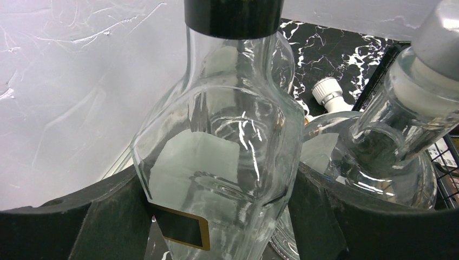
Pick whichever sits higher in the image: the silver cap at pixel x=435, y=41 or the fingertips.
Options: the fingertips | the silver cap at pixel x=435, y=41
the silver cap at pixel x=435, y=41
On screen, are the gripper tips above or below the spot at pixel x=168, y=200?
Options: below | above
above
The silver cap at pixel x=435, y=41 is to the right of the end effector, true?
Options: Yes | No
Yes
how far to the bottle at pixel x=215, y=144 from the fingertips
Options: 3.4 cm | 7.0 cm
7.0 cm
